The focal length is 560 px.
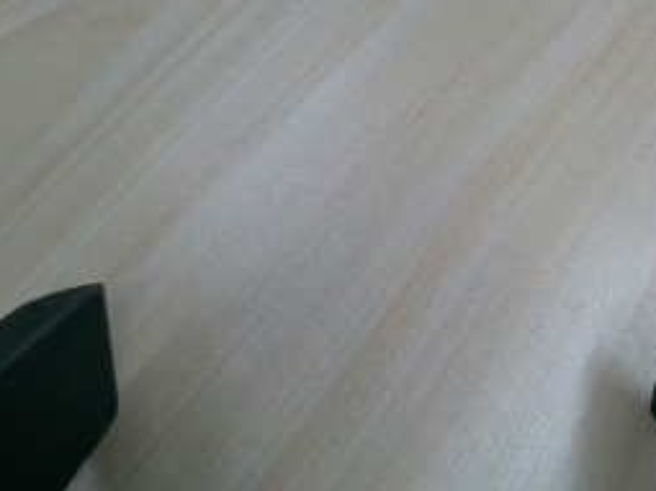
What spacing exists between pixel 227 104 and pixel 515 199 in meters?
0.067

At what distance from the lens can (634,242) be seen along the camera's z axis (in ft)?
0.363

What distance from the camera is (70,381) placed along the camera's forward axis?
0.073 metres

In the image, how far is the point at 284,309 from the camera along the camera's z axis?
104mm

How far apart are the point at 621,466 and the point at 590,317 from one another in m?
0.027

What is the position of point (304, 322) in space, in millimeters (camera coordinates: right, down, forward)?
(-4, 14, 103)

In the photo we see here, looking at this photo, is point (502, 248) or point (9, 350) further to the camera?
point (502, 248)

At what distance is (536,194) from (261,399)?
0.070 meters

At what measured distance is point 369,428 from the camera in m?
0.094

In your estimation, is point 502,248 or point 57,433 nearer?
point 57,433

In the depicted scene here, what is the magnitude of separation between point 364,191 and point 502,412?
5.1 cm

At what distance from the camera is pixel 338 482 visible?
9.0 cm

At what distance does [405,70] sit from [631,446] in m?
0.092

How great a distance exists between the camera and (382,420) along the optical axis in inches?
3.72

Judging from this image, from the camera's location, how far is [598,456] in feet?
0.299

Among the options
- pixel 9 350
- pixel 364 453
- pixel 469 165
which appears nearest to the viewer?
pixel 9 350

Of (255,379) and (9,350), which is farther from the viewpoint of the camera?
(255,379)

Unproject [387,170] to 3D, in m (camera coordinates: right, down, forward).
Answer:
(0.013, -0.016, 0.120)

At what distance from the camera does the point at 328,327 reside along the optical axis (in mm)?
103

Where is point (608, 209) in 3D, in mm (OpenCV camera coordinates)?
(58, -7, 115)

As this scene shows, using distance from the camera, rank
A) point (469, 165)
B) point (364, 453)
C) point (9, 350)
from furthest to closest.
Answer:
point (469, 165) > point (364, 453) > point (9, 350)

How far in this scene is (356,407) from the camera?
0.313ft

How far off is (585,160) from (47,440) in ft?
0.371
